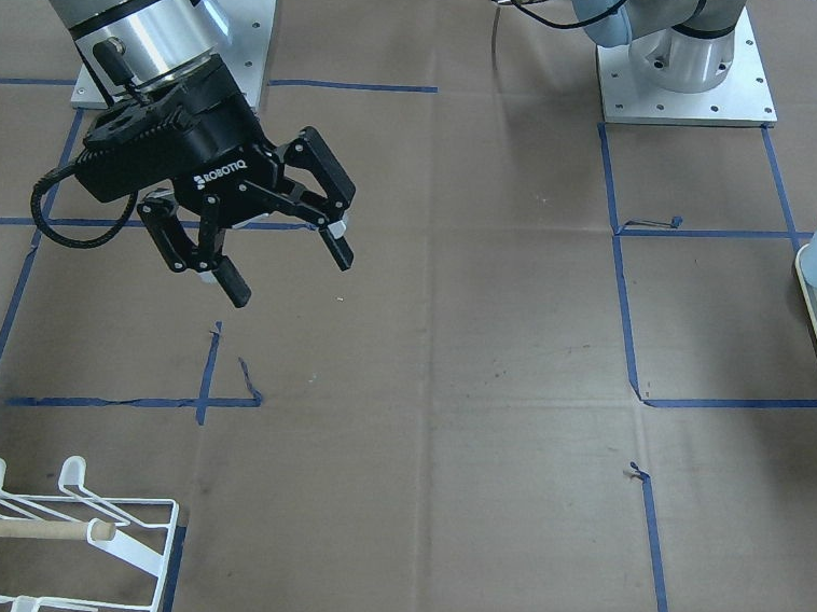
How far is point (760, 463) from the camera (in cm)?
83.7
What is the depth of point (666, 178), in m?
1.034
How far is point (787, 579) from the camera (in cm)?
77.5
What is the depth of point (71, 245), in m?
0.918
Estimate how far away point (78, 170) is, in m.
0.447
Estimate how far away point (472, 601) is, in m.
0.748
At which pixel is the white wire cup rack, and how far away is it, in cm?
(68, 561), 74.7 cm
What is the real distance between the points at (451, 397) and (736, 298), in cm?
38.2
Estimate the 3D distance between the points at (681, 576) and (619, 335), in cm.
27.9
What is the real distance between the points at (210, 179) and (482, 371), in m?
0.432
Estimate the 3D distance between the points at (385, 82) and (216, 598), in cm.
71.3
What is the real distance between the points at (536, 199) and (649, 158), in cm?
17.8
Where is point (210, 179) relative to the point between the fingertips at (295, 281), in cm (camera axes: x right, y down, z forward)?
-4.7, -7.1, -4.9
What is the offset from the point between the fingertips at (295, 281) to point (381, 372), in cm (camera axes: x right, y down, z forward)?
2.4, 10.1, 29.3
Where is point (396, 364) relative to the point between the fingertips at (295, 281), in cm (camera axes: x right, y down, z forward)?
4.1, 9.3, 29.8
